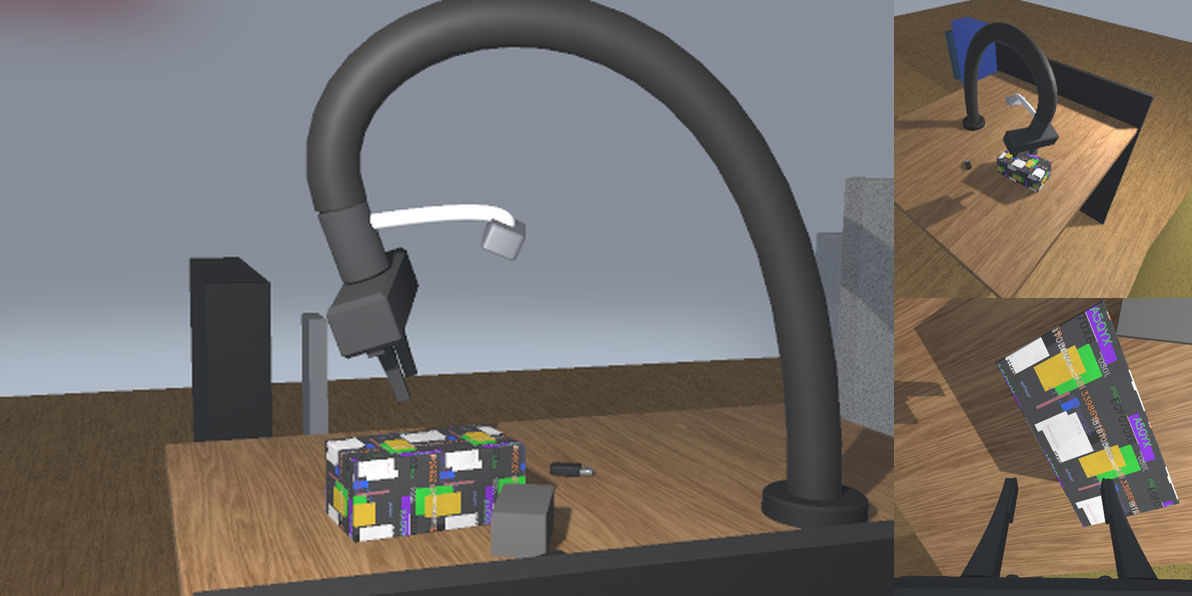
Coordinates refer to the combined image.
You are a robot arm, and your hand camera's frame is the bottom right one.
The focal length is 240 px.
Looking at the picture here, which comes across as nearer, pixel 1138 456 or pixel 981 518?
pixel 1138 456

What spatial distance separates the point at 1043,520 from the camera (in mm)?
307

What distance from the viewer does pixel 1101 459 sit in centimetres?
18.1

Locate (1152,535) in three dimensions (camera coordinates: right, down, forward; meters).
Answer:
(0.131, 0.105, 0.274)

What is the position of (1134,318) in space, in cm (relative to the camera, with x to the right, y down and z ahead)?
(6.6, -9.3, 16.7)

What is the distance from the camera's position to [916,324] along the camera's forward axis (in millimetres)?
250

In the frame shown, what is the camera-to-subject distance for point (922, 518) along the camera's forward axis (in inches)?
14.32

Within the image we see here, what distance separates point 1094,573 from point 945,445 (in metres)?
0.59

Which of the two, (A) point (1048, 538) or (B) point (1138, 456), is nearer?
(B) point (1138, 456)

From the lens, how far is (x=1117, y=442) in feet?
0.57

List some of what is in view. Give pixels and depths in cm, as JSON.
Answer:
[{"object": "box", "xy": [1089, 416], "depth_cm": 17.1}, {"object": "block", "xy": [1184, 320], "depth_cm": 15.9}]

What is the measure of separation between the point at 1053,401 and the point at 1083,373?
0.03 m

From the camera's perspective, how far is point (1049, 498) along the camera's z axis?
29.1cm

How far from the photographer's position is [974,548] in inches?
14.23

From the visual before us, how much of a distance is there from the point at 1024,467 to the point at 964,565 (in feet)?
0.71

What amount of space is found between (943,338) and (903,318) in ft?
0.15

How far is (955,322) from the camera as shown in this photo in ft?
0.78
